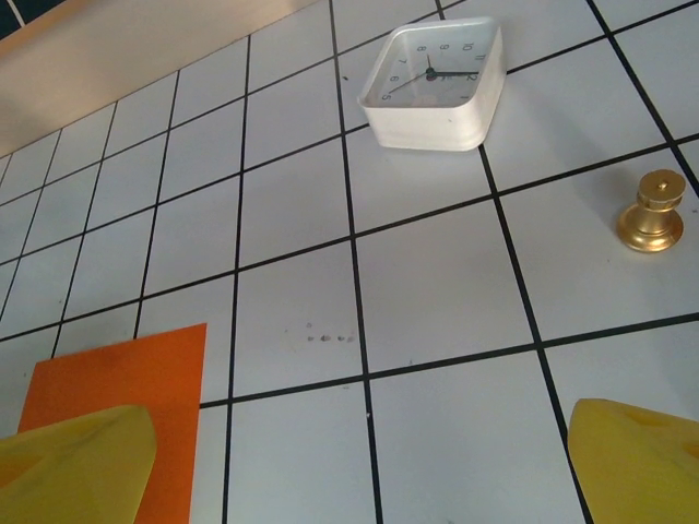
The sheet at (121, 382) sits 34.1 cm from the camera.
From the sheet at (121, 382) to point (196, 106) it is 29.4 cm.
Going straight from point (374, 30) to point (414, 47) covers 10.4 cm.
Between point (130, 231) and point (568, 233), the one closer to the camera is point (568, 233).
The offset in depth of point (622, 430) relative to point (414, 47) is -24.0 cm.
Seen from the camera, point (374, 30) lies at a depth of 39.7 cm.
